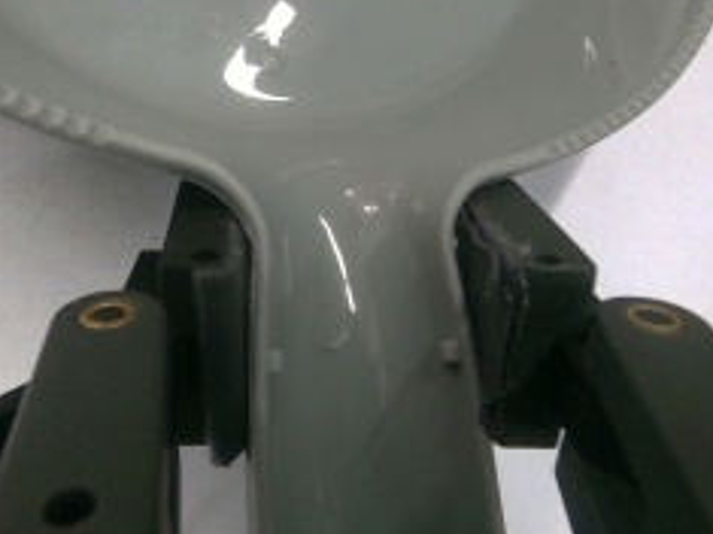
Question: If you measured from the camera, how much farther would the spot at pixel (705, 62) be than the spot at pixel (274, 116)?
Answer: About 5.9 cm.

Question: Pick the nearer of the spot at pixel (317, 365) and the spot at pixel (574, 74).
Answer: The spot at pixel (317, 365).

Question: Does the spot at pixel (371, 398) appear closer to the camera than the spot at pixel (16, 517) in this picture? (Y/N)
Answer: N.

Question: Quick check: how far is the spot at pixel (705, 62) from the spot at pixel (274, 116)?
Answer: About 11.7 cm.

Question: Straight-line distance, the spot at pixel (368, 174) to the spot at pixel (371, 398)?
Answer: About 3.3 cm.

